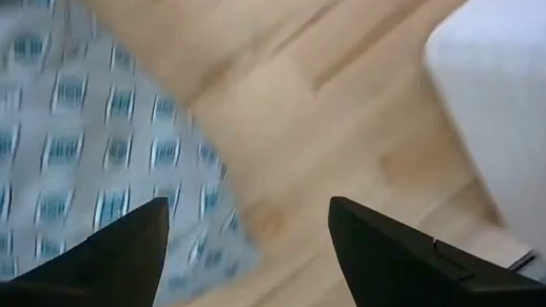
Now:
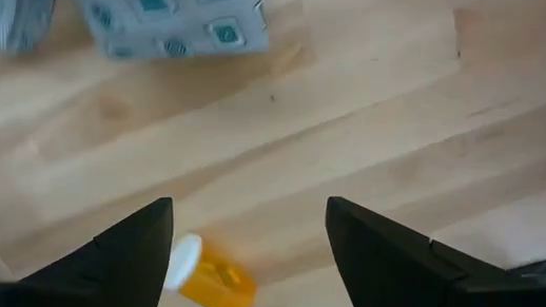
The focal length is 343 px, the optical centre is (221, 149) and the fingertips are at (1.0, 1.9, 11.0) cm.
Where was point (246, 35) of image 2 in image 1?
[234, 259]
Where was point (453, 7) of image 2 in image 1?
[375, 158]
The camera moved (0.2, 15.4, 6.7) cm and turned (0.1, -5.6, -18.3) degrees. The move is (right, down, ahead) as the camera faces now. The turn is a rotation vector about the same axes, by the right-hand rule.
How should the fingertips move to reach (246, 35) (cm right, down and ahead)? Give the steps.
Same point in image 1: (234, 259)
Lens distortion: small
Corrected for the turn = (234, 259) rotated by (-0.1, 5.6, 18.3) degrees = (232, 264)
Parallax in y = 264 − 35 = 229 px
Pixels from centre = 264 − 149 = 115 px
Depth = (focal length × move down − pixels from centre × move ahead) ÷ parallax = (343 × 15.4 − 115 × 6.7) ÷ 229 = (5282.2 − 770.5) ÷ 229 = 4511.7 ÷ 229 = 19.7 cm
Right of the camera = (x − centre x) × depth ÷ focal length = (246 − 221) × 19.7 ÷ 343 = 1.4 cm
Down from the camera = (y − centre y) × depth ÷ focal length = (35 − 149) × 19.7 ÷ 343 = -6.5 cm
From the fingertips = (right, down, depth) − fingertips = (1.4, -6.5, 19.7) − (1.0, 1.9, 11.0) = (0.4, -8.4, 8.7) cm
Between the fingers? no
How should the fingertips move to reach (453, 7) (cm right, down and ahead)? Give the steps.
Same point in image 1: (375, 158)
Lens distortion: small
Corrected for the turn = (375, 158) rotated by (-0.1, 5.6, 18.3) degrees = (405, 215)
Parallax in y = 215 − 7 = 208 px
Pixels from centre = 215 − 149 = 66 px
Depth = (focal length × move down − pixels from centre × move ahead) ÷ parallax = (343 × 15.4 − 66 × 6.7) ÷ 208 = (5282.2 − 442.2) ÷ 208 = 4840 ÷ 208 = 23.3 cm
Right of the camera ≈ 16.0 cm
Down from the camera ≈ -9.8 cm
From the fingertips = (right, down, depth) − fingertips = (16.0, -9.8, 23.3) − (1.0, 1.9, 11.0) = (15.0, -11.7, 12.3) cm
Between the fingers? no
